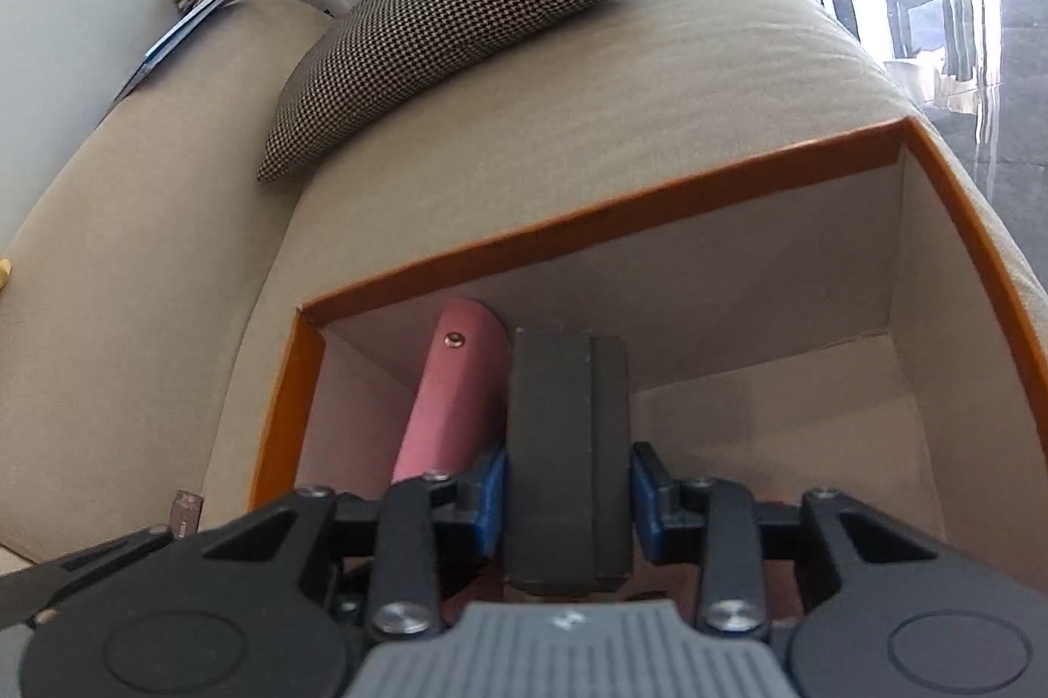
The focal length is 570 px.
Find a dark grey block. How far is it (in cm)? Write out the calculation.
Location: (568, 440)
Endpoints: (507, 462), (630, 462)
Apparent size = 630 − 507 = 123 px
Actual size ≈ 2.8 cm
Distance from the camera = focal length × actual size ÷ apparent size = 570 × 2.8 ÷ 123 = 13.0 cm
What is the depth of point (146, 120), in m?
0.526
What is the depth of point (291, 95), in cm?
59.7
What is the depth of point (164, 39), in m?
0.599
